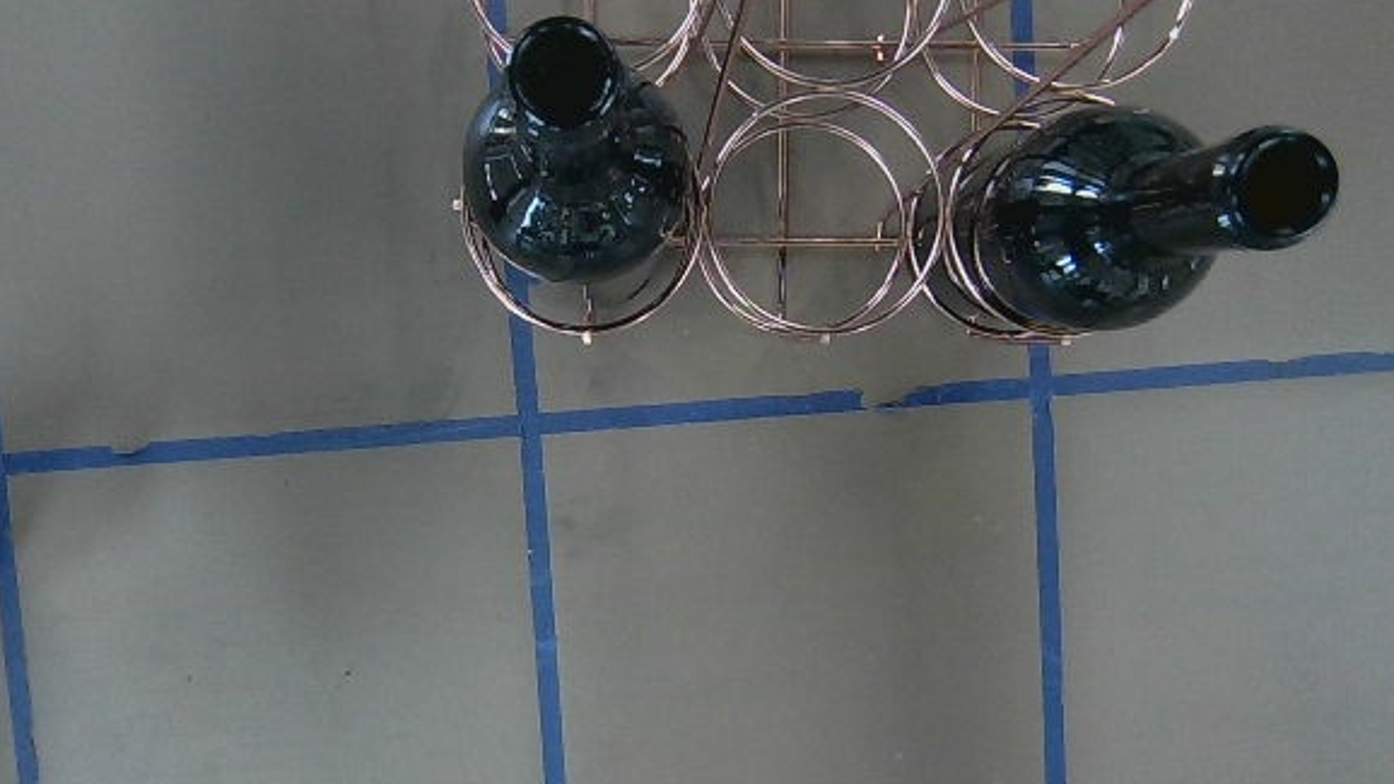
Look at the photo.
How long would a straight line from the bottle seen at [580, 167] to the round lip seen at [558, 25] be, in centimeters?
About 5.2 cm, straight-line.

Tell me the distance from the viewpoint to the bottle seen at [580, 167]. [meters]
Close to 0.300 m.

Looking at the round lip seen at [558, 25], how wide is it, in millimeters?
I'd put it at 25 mm.

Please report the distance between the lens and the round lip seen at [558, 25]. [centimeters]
Estimated at 25.2 cm.

